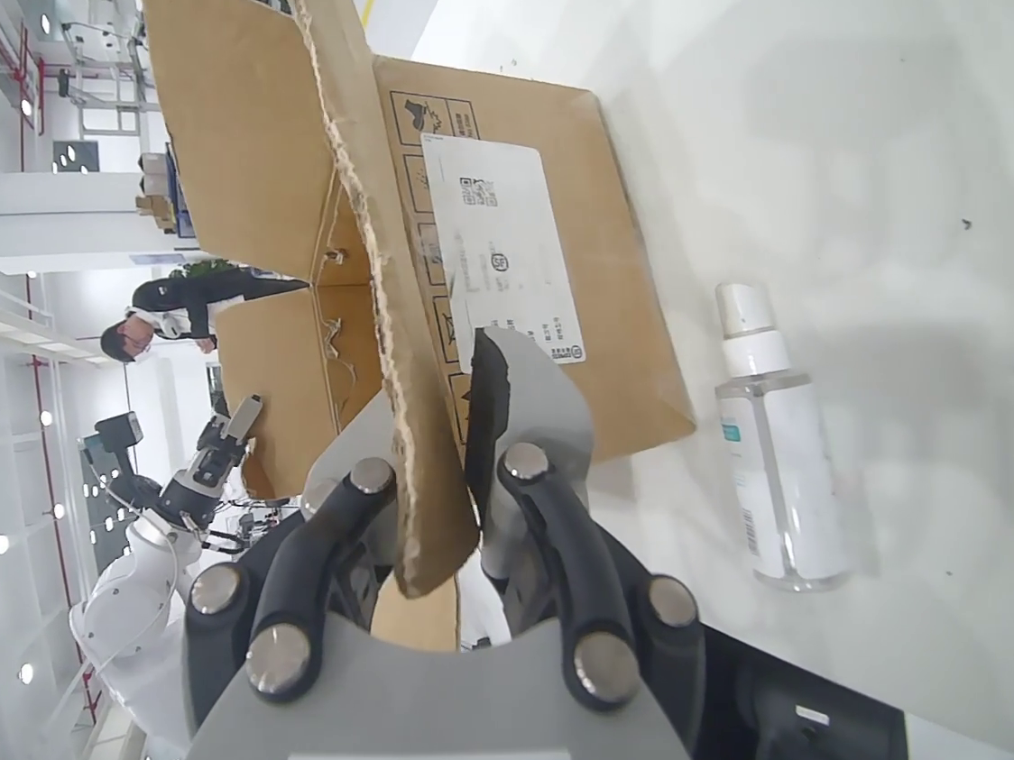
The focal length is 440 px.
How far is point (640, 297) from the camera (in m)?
0.254
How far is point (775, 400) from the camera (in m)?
0.182
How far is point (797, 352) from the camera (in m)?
0.197
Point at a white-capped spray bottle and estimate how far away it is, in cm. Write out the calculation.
Position in the image: (770, 413)
Edge pixels: (744, 284), (804, 589)
Apparent span = √((804 − 744)² + (589 − 284)²) = 311 px
Real span ≈ 14.0 cm
Depth = focal length × real span / apparent span = 440 × 14.0 / 311 = 19.8 cm
